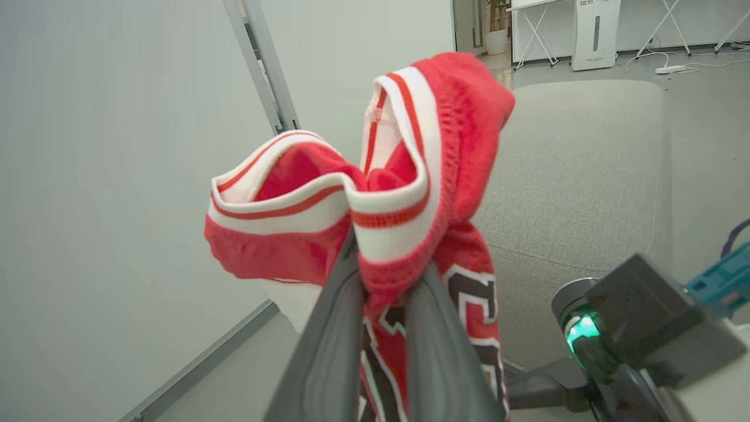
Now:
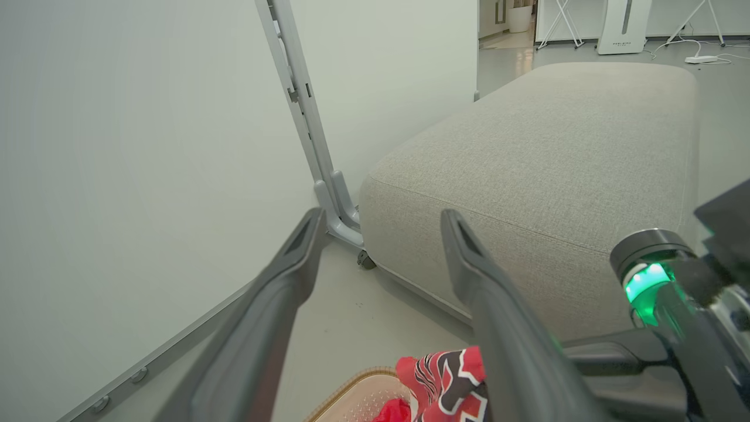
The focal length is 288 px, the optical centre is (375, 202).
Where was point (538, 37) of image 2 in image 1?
[515, 58]
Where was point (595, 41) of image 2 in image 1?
[569, 58]
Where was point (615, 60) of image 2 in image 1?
[588, 76]
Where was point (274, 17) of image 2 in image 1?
[259, 60]
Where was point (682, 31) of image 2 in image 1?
[650, 44]
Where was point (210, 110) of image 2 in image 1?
[200, 151]
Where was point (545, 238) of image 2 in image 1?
[527, 258]
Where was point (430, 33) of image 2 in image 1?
[409, 64]
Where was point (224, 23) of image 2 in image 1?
[211, 69]
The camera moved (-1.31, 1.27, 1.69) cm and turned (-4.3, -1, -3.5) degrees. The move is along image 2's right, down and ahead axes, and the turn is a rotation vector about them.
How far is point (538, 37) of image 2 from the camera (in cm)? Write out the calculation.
In image 1: (515, 58)
Lens distortion: small
Without the rotation = (515, 58) rotated by (4.3, 1, 3.5) degrees = (537, 38)
Disparity in x = 537 − 538 = -1 px, too small to triangulate
Depth by eye ≈ 297.4 cm
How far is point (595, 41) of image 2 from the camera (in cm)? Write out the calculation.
In image 1: (569, 58)
Lens distortion: too large to triangulate
Depth by eye ≈ 259.9 cm
